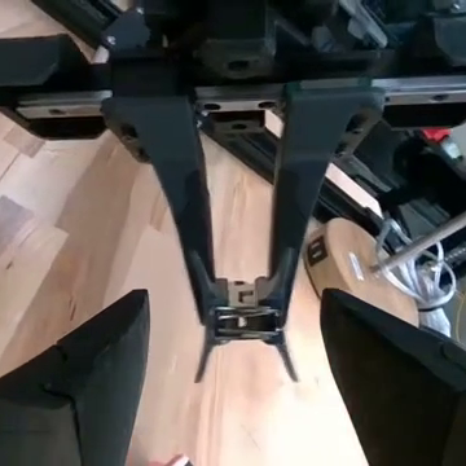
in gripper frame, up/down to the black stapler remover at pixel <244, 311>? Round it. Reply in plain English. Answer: In the end effector frame, the vertical misalignment between the approach axis and the black stapler remover at pixel <244, 311> is 0.02 m down.
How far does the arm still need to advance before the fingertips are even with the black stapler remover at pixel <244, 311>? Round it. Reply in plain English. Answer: The along-axis distance from the fingertips to the black stapler remover at pixel <244, 311> works out to 0.03 m.
